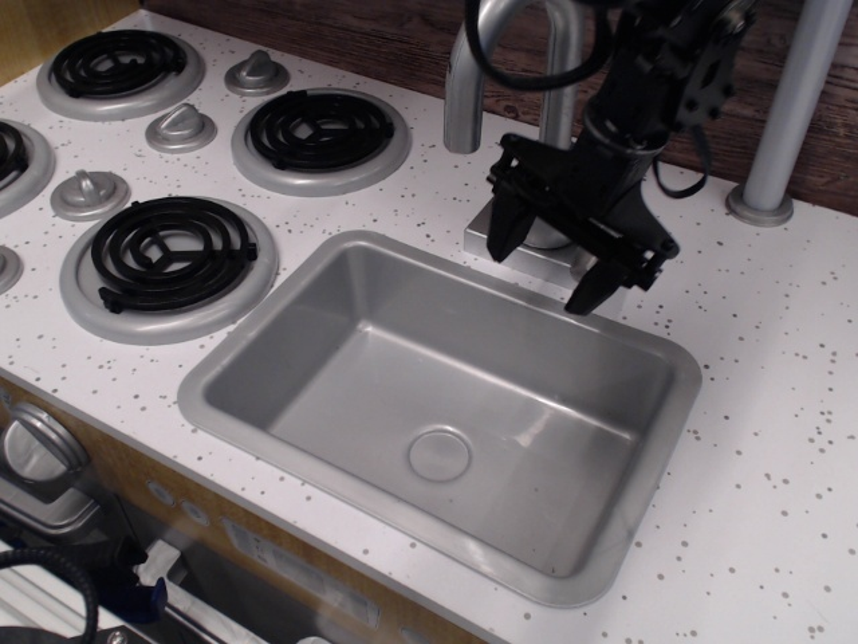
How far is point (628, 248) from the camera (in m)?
0.40
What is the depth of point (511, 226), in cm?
42.2
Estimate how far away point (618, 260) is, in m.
0.40
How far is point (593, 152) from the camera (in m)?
0.37
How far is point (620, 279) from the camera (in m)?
0.40
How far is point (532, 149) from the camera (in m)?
0.41
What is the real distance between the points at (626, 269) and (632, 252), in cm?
0.9
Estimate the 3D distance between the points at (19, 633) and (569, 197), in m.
0.29
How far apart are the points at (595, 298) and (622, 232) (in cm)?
4.1
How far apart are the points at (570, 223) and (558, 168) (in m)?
0.03
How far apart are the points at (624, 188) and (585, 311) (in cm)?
7.2
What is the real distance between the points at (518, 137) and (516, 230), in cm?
5.1
